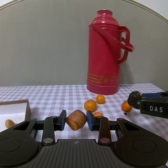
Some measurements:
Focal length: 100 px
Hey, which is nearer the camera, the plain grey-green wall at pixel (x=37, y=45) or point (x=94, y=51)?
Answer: point (x=94, y=51)
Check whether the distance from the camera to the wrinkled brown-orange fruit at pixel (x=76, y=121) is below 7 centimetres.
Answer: no
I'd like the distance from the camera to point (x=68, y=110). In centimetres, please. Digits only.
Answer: 28.4
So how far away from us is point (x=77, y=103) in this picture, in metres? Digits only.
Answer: 0.327
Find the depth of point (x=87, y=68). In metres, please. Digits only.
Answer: 0.510
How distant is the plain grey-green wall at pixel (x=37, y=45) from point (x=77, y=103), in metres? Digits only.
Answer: 0.364
